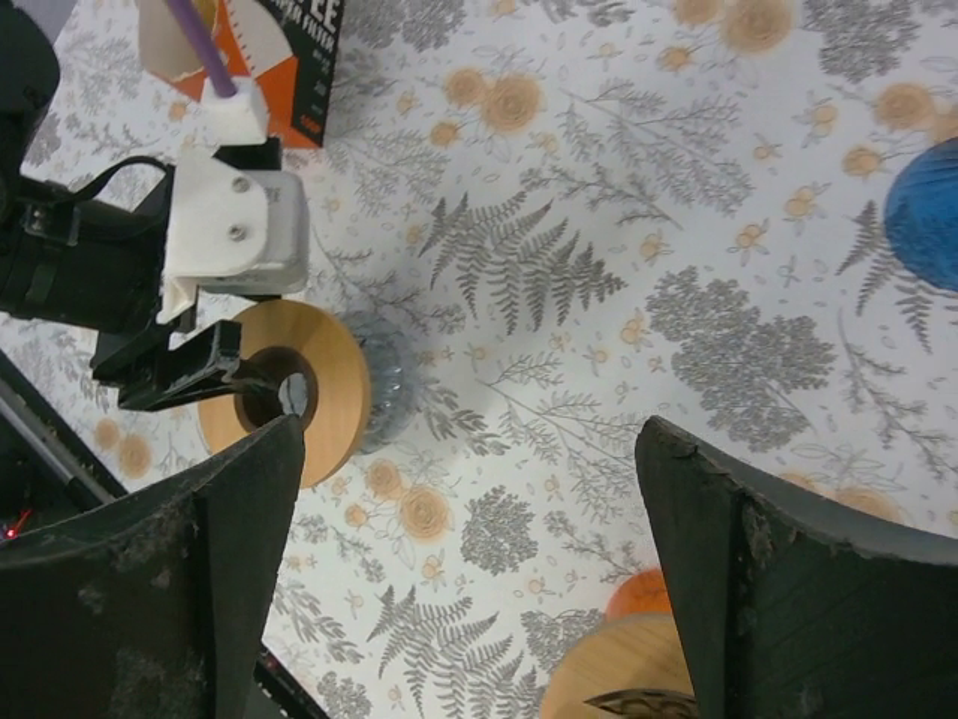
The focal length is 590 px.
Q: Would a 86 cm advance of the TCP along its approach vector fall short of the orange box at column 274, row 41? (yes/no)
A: No.
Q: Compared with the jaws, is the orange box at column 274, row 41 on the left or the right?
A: Left.
